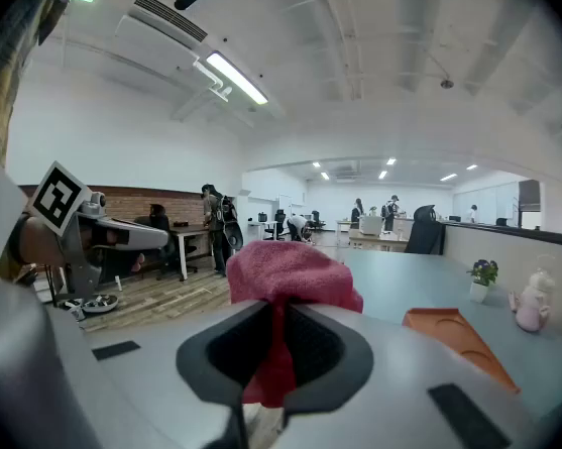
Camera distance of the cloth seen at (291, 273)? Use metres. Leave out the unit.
0.11

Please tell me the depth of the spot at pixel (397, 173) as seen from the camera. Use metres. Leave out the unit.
4.53

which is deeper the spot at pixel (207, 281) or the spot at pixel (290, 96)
spot at pixel (290, 96)

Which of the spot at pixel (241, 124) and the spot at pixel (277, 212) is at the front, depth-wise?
spot at pixel (241, 124)

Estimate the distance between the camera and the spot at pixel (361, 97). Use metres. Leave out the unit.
2.31

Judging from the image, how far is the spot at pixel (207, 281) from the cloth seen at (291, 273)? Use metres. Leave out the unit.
2.44

